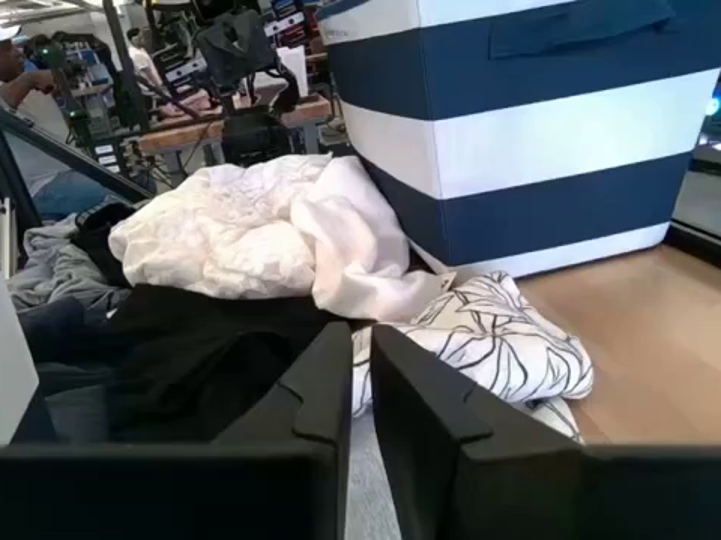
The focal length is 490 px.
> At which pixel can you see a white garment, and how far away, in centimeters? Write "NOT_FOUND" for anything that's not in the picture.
241,225, 52.1 cm
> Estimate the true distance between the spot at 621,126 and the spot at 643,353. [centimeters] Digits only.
19.1
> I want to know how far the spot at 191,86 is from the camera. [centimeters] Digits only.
53.2
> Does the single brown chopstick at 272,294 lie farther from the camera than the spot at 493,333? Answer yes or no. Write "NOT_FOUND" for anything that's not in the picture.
NOT_FOUND
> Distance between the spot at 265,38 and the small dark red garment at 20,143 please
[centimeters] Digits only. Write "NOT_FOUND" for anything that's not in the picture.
NOT_FOUND
